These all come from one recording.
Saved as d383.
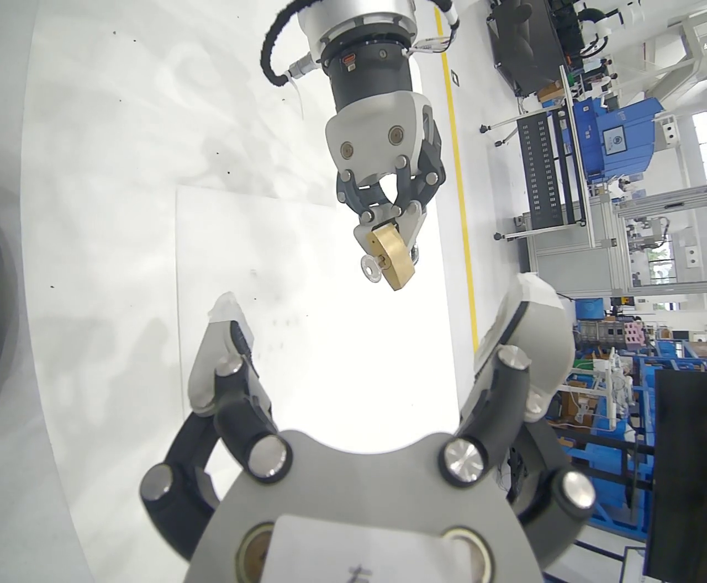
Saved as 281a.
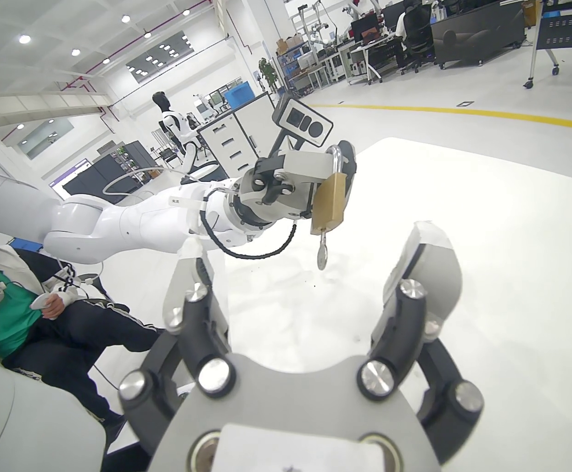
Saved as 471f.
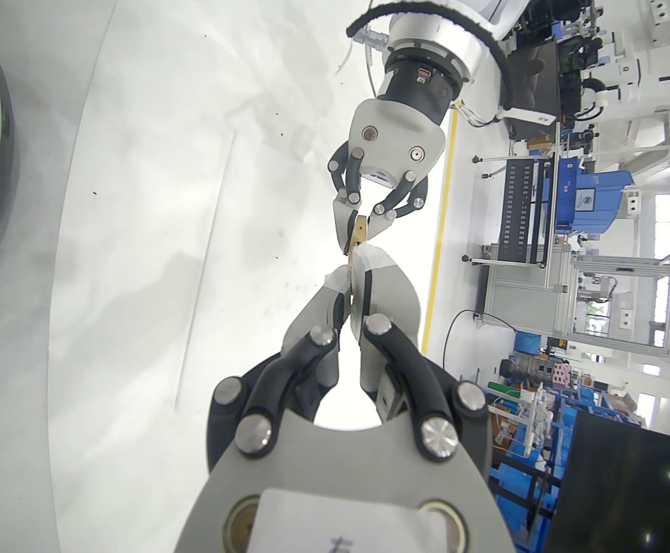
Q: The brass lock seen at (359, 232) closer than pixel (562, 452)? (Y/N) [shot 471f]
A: Y
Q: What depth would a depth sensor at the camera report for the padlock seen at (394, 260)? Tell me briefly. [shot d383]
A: The padlock seen at (394, 260) sits about 7.6 inches away.
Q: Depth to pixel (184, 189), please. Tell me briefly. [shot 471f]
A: The depth is 9.2 inches.
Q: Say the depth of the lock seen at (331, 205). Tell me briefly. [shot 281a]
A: I'd say 6.2 inches.
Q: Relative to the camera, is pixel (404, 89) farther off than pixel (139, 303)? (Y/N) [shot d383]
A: N
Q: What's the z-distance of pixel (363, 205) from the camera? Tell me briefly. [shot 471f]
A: 16.2 inches or so.
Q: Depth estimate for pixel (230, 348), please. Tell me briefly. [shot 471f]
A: 10.8 inches or so.
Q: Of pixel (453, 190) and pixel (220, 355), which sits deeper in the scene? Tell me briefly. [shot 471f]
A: Pixel (453, 190) is farther.
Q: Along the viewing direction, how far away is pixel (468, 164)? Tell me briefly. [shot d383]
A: The camera is 94.6 inches from pixel (468, 164).
